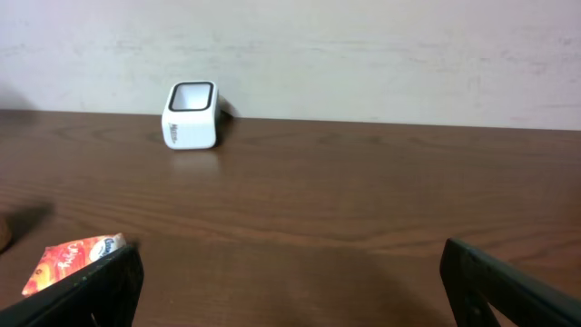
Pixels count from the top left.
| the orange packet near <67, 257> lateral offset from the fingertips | 8.1 inches to the left. |
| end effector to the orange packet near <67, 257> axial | 5.4 inches. |
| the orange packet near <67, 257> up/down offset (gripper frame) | 4.8 inches down. |
